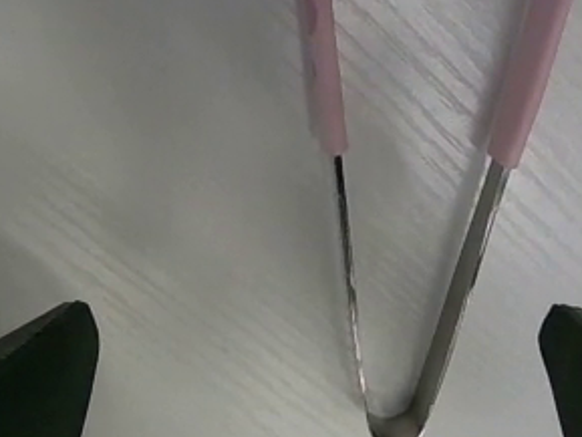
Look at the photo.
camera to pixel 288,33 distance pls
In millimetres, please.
197
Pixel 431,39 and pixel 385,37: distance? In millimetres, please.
12
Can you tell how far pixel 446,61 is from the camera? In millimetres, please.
201
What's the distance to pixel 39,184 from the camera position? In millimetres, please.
205
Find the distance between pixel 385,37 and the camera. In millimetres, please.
198
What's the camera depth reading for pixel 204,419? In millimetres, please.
226
